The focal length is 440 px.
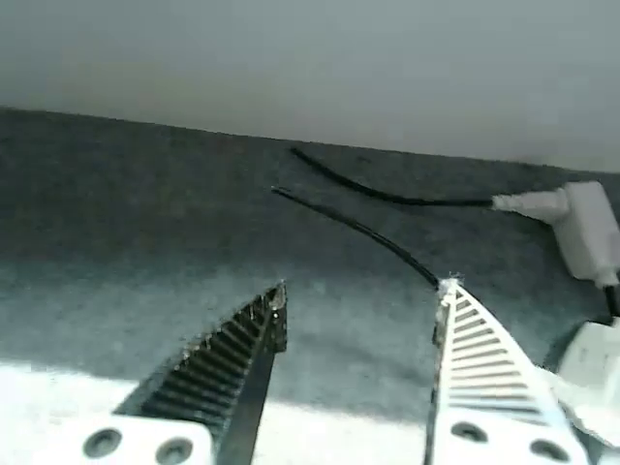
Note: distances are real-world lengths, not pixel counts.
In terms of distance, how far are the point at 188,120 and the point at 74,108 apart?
0.078 meters

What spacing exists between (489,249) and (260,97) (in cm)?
16.4

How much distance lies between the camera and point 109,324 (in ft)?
0.760

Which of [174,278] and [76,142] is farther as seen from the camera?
[76,142]

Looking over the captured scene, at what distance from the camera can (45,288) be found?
0.240m

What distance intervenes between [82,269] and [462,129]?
23.7cm

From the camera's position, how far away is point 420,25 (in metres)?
0.207

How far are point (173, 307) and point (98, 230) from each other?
2.71 inches

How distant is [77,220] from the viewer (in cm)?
26.0

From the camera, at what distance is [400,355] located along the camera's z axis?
0.745 ft

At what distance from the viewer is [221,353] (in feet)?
0.325

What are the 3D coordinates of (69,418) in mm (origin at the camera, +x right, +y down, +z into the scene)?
(-116, 89, 211)

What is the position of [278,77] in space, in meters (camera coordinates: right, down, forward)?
(-0.018, -0.088, 0.248)

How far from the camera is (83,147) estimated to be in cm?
28.4

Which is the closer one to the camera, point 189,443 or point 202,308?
point 189,443

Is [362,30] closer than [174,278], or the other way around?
[362,30]

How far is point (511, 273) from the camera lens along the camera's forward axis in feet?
0.816

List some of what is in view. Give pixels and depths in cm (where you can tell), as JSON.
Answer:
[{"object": "white plugs", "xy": [586, 228], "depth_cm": 23.1}, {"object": "cord", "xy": [358, 228]}]
